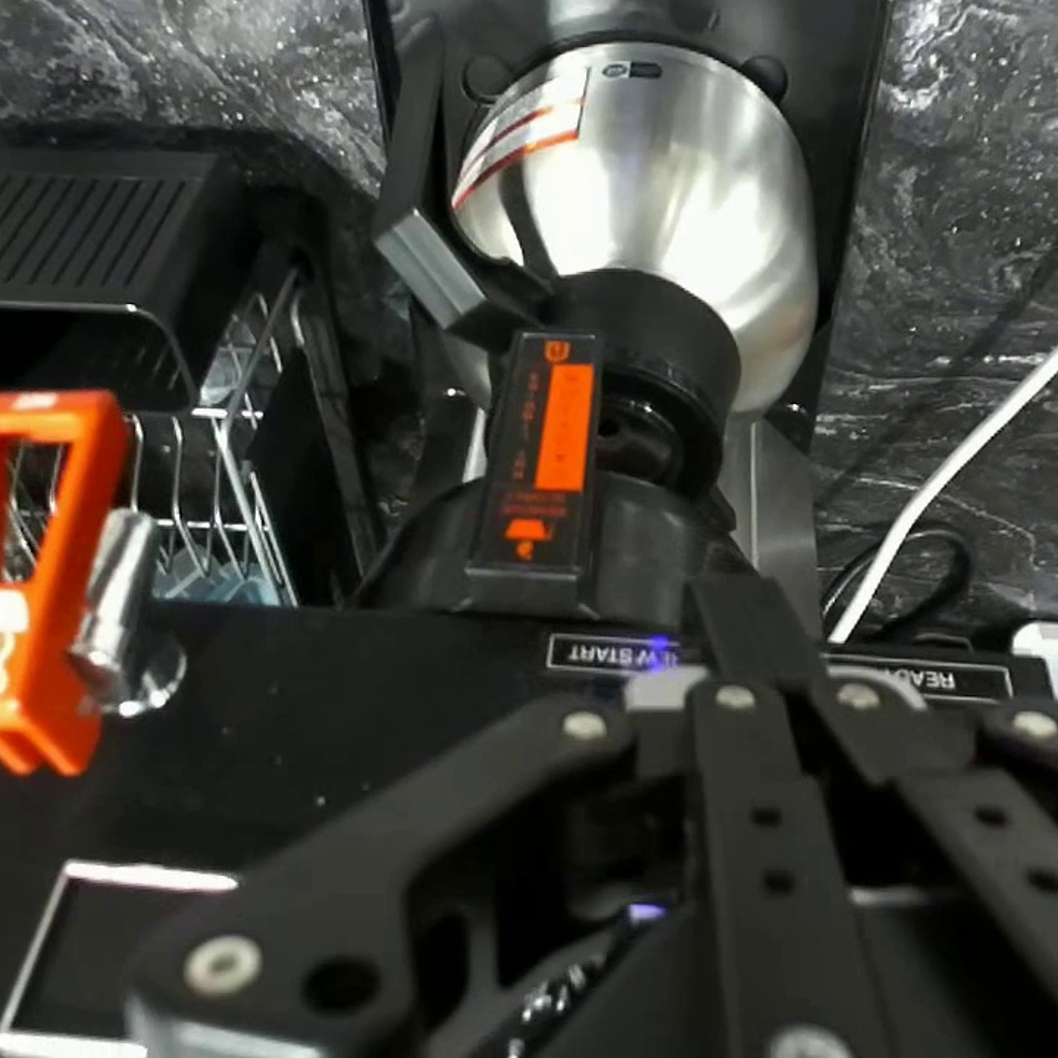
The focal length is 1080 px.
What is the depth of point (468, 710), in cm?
22.1
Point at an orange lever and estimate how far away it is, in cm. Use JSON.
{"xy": [12, 681], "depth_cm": 17.9}
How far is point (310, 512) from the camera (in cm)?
59.1
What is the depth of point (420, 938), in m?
0.10
